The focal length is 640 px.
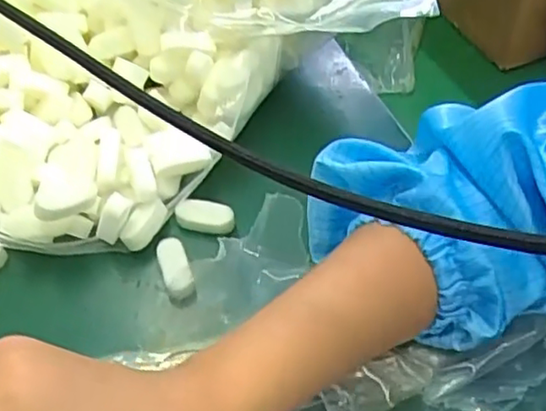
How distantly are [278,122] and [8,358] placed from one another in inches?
12.18

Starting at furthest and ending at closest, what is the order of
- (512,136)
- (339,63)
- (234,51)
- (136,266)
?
(339,63)
(234,51)
(136,266)
(512,136)

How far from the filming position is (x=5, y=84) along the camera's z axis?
0.384m

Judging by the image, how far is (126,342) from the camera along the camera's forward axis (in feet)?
1.167

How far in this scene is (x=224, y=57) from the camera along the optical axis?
392 millimetres

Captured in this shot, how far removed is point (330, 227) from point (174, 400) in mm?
144

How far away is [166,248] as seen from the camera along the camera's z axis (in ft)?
1.148

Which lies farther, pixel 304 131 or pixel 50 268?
pixel 304 131

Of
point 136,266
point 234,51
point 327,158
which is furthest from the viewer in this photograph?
point 234,51

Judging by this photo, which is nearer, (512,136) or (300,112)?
(512,136)

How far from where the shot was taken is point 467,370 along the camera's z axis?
30.3 centimetres

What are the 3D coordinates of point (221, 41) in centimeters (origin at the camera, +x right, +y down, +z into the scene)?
(-3.1, -9.9, 38.7)

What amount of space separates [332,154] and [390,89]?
131.4 cm

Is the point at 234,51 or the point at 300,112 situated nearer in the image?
the point at 234,51

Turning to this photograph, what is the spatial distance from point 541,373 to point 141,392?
195 mm

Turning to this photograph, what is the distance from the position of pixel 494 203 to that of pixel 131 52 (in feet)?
0.801

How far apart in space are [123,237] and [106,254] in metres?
0.016

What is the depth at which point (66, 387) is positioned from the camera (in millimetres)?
201

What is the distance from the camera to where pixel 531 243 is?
0.564 ft

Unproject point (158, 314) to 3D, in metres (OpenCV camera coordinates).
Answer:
(-0.063, 0.059, 0.352)

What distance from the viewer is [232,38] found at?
0.383 meters

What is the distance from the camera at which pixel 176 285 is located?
0.338m

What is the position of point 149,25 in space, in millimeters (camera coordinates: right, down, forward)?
(-76, -111, 395)
